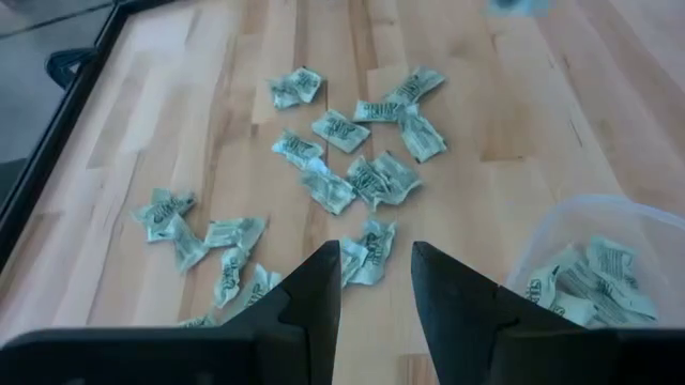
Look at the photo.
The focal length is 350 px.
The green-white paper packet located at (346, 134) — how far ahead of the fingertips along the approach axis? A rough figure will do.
24 cm
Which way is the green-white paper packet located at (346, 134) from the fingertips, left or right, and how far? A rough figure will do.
Left 1 cm
